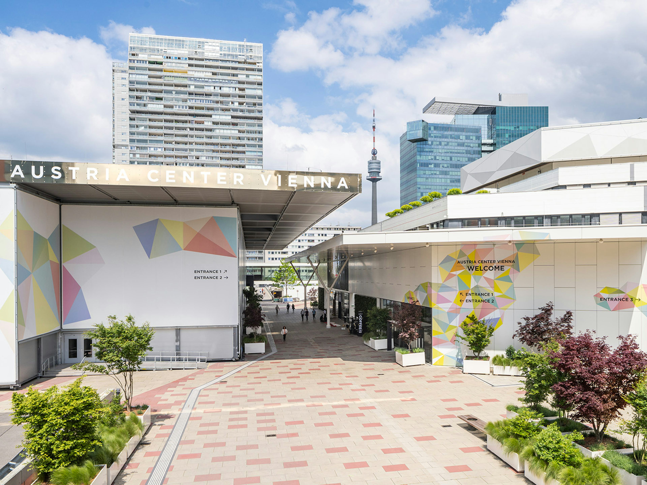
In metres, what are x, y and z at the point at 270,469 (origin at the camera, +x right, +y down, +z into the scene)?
(-1.30, 5.54, 10.20)

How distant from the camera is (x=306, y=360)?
23.2 meters

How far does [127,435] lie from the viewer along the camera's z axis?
436 inches

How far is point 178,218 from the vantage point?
72.2 ft

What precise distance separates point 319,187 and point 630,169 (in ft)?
78.3

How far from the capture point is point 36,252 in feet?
62.2

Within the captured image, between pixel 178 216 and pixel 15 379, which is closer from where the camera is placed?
pixel 15 379

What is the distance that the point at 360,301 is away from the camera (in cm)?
3547

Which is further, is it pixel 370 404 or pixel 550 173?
pixel 550 173

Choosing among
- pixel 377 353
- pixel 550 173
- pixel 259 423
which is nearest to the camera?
pixel 259 423

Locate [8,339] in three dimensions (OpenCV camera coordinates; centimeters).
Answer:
(-1303, 403, 1731)

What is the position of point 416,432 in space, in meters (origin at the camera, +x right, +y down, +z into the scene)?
(2.79, 5.68, 12.53)

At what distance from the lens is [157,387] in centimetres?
1780

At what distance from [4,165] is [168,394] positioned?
37.6 feet

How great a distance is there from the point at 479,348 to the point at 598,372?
1000cm

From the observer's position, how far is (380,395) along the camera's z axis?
16328 millimetres

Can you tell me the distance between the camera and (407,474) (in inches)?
389

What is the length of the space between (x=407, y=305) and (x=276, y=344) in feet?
32.5

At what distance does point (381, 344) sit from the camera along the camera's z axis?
87.8 feet

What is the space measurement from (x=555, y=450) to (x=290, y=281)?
7096 cm

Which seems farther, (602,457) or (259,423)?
(259,423)

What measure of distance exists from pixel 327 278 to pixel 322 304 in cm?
463

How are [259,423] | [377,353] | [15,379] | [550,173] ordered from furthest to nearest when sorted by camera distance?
[550,173], [377,353], [15,379], [259,423]
